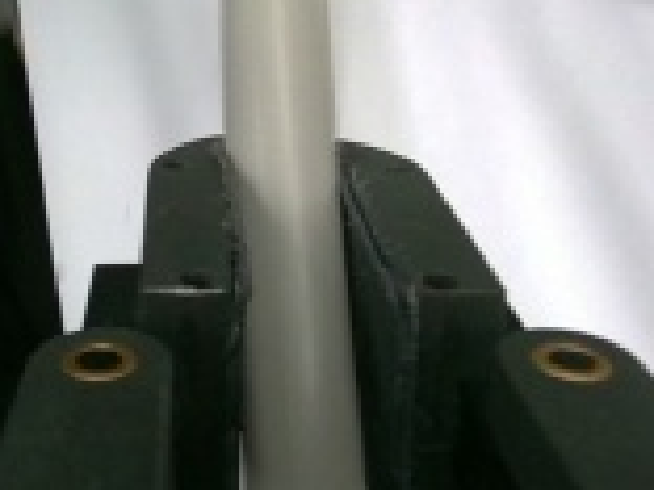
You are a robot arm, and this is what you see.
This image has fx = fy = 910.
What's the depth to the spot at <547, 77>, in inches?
Looks like 9.8 inches.

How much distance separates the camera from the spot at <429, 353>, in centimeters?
The depth is 7.9 centimeters.

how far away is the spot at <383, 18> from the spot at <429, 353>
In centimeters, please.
They're about 19.6 centimeters apart.

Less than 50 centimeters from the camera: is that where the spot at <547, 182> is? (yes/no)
yes

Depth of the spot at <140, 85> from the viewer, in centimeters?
About 25.9 centimeters.

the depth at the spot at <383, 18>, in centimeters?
The camera is 26.0 centimeters from the spot at <383, 18>.

